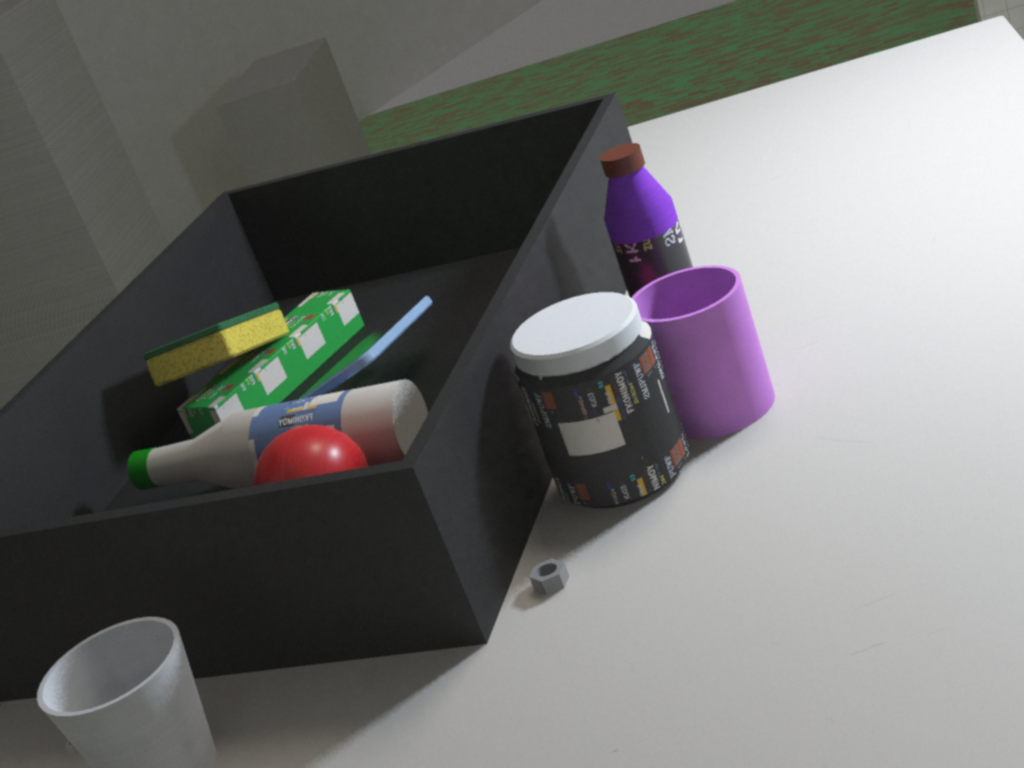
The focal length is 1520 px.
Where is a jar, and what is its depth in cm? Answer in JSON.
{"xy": [599, 400], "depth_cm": 89.9}
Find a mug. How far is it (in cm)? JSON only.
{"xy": [708, 349], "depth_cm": 94.7}
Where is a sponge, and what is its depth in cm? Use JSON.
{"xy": [215, 344], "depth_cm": 117.9}
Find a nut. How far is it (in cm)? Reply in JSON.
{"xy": [549, 576], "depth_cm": 87.6}
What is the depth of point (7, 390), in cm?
284.4
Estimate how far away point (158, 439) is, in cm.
126.8
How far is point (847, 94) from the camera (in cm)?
147.6
